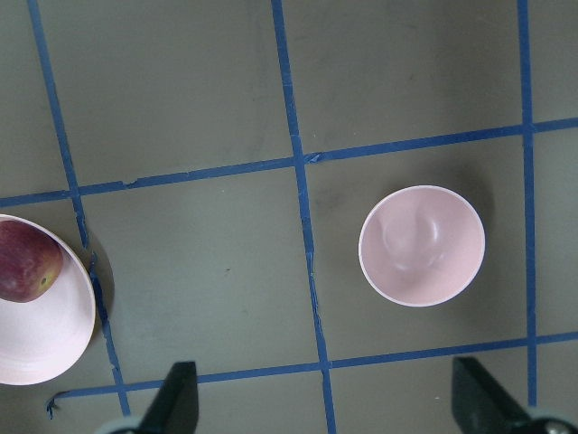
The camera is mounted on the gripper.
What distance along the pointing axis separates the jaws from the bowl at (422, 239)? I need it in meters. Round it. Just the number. 0.29
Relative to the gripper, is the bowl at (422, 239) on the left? Nope
